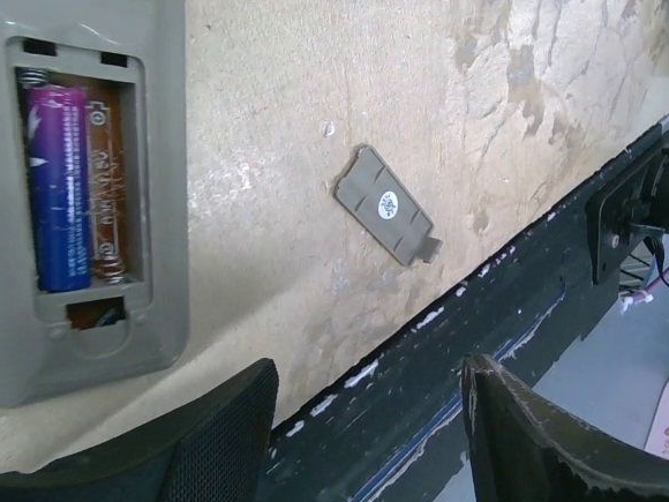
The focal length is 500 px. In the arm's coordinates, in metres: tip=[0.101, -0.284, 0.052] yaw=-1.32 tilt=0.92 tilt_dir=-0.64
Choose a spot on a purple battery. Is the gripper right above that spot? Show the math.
Purple battery: at (57, 103)
Where the gripper would land: (285, 319)
Offset right in the picture ≈ -0.064 m
Offset up in the picture ≈ 0.072 m
Picture right, in the arm's axes = (cos(yaw), sin(yaw)) = (cos(-1.32), sin(-1.32)) = (0.248, -0.969)
Picture up, in the arm's axes = (-sin(yaw), cos(yaw)) = (0.969, 0.248)
Move = offset right · picture right + offset up · picture up = -0.064 · (0.248, -0.969) + 0.072 · (0.969, 0.248) = (0.054, 0.080) m
New position = tip + move = (0.101, -0.284) + (0.054, 0.080) = (0.155, -0.204) m
Length of the move = √(0.054² + 0.080²) = 0.097 m
Lined up (within 0.02 m)? 0.097 ≥ 0.02, so no
